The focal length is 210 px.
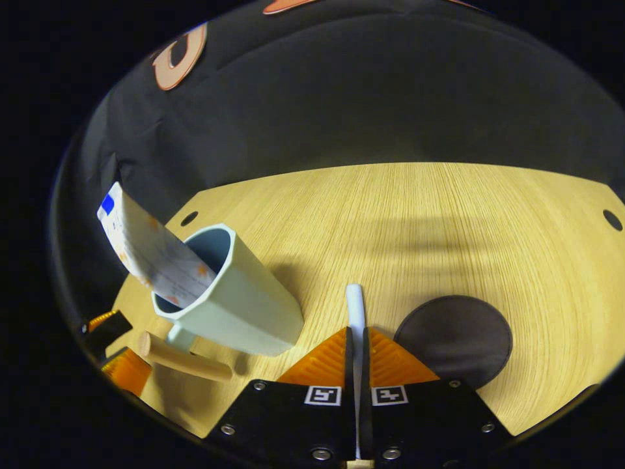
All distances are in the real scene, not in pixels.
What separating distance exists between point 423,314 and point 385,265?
0.061 metres

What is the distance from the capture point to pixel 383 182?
0.277 metres

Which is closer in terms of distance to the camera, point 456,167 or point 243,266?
point 243,266

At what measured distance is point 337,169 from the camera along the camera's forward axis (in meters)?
0.354

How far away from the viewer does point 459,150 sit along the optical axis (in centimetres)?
23.5

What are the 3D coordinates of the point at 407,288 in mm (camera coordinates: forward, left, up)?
(150, -74, -50)

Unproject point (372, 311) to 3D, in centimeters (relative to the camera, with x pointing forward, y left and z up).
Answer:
(14.7, -4.5, -6.7)

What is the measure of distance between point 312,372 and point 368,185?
0.877ft

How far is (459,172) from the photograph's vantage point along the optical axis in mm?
240

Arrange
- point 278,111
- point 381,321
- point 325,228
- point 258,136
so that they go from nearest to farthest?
point 381,321 < point 325,228 < point 278,111 < point 258,136

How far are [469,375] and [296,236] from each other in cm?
23.5

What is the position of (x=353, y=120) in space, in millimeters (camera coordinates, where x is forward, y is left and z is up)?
(267, -52, 195)

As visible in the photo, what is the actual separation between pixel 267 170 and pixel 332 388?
43.8 cm

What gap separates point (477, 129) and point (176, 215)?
69.6 cm

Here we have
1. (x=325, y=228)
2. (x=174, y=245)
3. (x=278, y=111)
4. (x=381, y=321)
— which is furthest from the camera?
(x=278, y=111)

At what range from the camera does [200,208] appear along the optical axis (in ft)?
1.486

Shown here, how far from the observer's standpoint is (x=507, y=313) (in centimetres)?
9.4

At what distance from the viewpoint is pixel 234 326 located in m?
0.101

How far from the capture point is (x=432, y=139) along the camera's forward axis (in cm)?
24.2

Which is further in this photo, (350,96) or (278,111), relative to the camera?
(278,111)

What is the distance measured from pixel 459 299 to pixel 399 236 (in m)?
0.094

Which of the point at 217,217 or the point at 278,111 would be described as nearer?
the point at 278,111

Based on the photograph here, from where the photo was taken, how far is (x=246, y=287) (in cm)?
10.6
